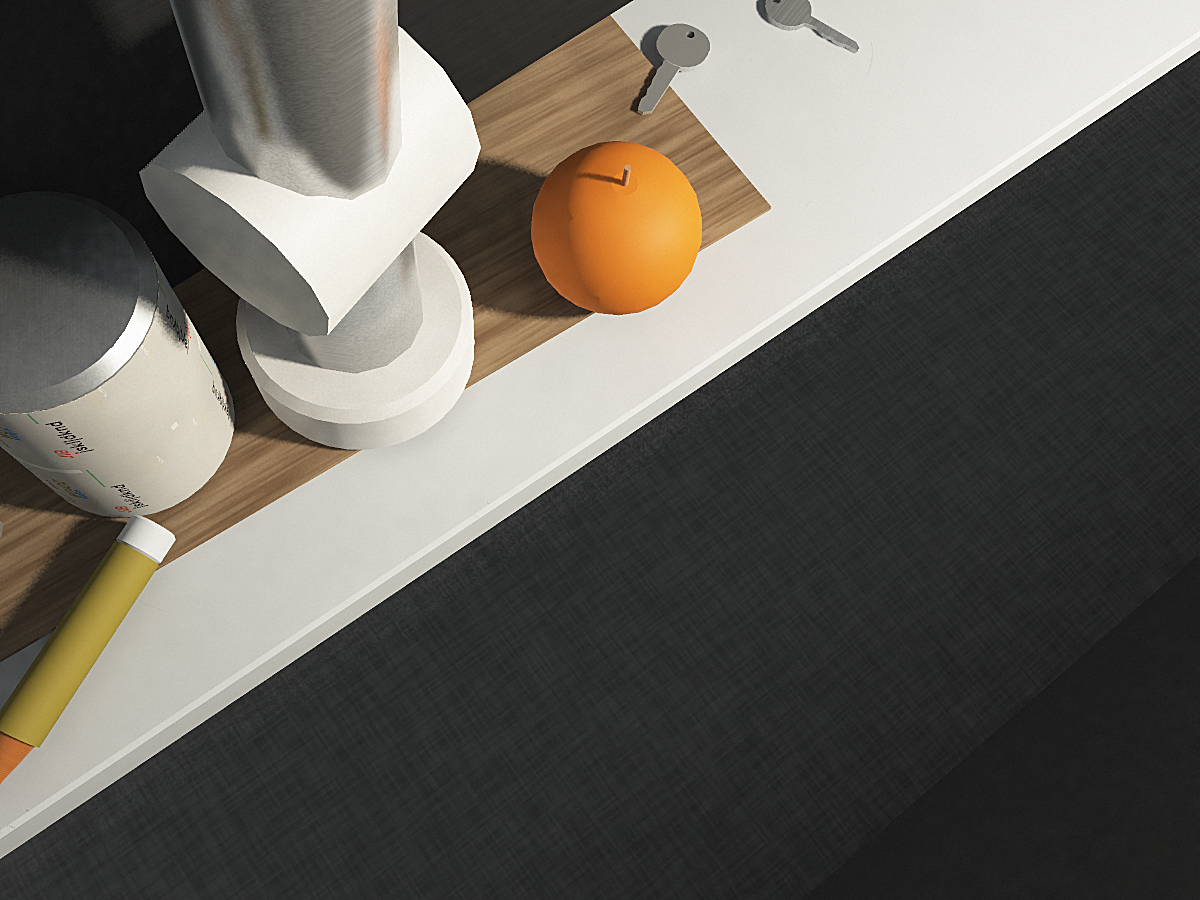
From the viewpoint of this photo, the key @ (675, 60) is 0.502 metres away.
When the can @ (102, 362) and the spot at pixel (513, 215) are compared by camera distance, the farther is the spot at pixel (513, 215).
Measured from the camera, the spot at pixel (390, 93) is 0.275 metres away.
